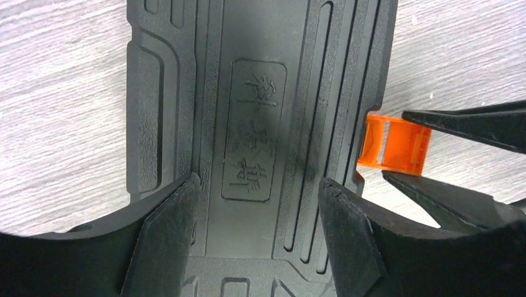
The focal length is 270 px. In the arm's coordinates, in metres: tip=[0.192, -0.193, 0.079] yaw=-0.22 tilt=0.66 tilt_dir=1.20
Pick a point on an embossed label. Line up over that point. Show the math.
Embossed label: pixel (258, 77)
Going straight down, the gripper lands at: (256, 179)
Error right in the image ≈ 0.001 m
Error up in the image ≈ 0.057 m
Image right, in the arm's axes = (cos(yaw), sin(yaw)) = (cos(-0.22), sin(-0.22)) = (0.976, -0.218)
Image up, in the arm's axes = (-sin(yaw), cos(yaw)) = (0.218, 0.976)
Move = error right × image right + error up × image up = 0.001 × (0.976, -0.218) + 0.057 × (0.218, 0.976) = (0.013, 0.055) m
New position = tip + move = (0.192, -0.193) + (0.013, 0.055) = (0.205, -0.138) m
Distance to move = √(0.013² + 0.055²) = 0.057 m
Lined up to begin with (within 0.02 m)? 0.057 ≥ 0.02, so no
